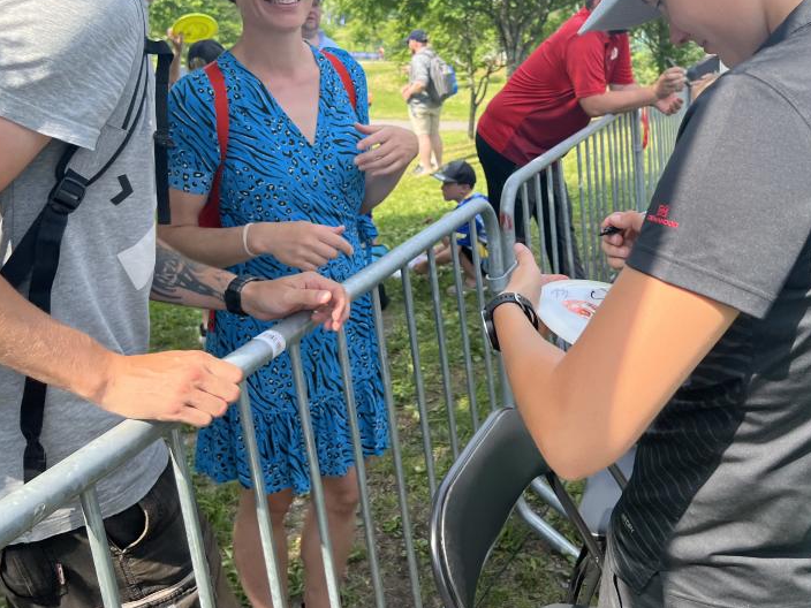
**Between the black wristwatch at pixel column 501, row 302 and the white disc golf disc at pixel column 570, row 305, which is further from where the shot was taken?**
the white disc golf disc

